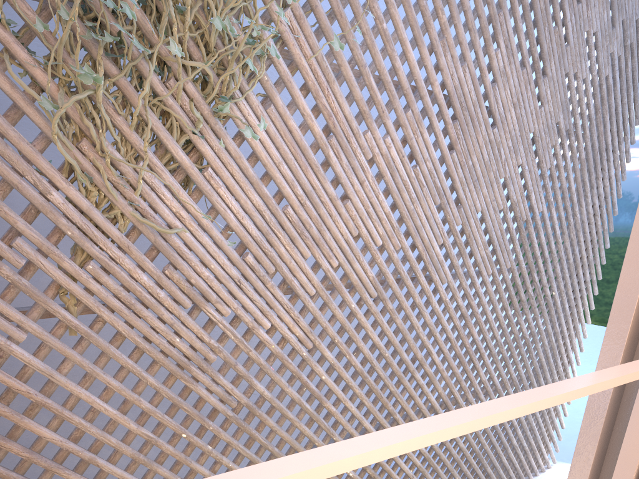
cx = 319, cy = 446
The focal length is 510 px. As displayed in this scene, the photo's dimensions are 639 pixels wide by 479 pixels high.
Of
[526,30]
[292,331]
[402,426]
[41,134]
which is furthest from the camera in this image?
[526,30]

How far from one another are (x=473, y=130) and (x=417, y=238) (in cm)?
57

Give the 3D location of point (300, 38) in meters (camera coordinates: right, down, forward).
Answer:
(-0.06, -1.32, 1.67)

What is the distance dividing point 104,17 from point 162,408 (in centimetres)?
220

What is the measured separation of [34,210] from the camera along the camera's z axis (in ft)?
4.53

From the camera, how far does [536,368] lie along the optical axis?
3671mm

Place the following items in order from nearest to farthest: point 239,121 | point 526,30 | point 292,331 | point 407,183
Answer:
1. point 239,121
2. point 292,331
3. point 407,183
4. point 526,30

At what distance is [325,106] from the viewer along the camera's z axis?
181 centimetres

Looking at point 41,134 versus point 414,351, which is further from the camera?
point 414,351

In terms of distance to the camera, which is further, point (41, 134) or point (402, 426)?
point (41, 134)

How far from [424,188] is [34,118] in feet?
5.20

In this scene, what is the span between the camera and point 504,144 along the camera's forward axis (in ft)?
8.43

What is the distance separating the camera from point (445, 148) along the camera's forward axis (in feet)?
7.51

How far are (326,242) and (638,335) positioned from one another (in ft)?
5.69

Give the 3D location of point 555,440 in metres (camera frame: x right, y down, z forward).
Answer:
(2.00, -0.04, 4.36)

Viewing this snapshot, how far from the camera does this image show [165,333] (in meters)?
1.69

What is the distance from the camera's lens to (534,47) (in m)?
2.48

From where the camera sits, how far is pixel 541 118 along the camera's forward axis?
272cm

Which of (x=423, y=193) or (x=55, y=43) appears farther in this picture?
(x=423, y=193)

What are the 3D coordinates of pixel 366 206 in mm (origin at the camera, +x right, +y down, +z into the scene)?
(192, -978, 2093)

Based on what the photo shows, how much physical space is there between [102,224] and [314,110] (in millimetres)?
933

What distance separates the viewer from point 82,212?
1.46 meters

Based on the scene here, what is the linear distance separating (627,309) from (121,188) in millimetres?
1441
